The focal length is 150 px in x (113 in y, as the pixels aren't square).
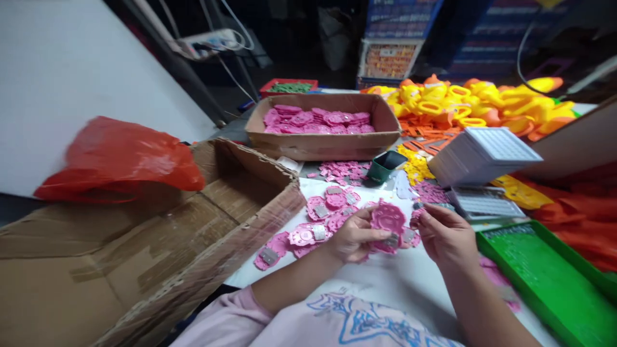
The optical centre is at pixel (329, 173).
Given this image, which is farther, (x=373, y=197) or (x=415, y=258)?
(x=373, y=197)

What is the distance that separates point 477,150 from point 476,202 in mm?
174

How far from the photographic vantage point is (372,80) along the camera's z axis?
5.685 feet

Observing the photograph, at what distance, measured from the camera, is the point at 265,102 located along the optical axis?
0.535m

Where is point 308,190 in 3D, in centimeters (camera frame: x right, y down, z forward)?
(-6.1, 6.7, 44.5)

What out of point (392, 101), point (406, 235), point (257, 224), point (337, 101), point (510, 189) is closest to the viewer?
point (257, 224)

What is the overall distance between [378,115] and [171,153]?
23.82 inches

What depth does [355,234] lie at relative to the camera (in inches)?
8.91

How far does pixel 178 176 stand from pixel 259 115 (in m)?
0.326

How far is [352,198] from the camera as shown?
0.410m

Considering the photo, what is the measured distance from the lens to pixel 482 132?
361 millimetres

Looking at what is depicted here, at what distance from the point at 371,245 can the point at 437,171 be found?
0.368m

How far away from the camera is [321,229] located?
351mm

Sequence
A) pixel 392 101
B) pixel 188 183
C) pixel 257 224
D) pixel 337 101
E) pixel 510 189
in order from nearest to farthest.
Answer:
pixel 257 224, pixel 188 183, pixel 510 189, pixel 337 101, pixel 392 101

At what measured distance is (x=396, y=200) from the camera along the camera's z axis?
41.9 centimetres

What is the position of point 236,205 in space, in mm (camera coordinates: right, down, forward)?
(-248, 118, 412)

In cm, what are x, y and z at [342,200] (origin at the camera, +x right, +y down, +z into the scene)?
(3.3, 9.4, 39.4)

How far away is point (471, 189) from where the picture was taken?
40.5 centimetres

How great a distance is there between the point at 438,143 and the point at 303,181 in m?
0.535

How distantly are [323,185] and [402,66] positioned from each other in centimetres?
201.9

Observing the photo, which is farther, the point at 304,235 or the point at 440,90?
the point at 440,90

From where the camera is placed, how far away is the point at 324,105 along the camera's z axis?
23.05 inches
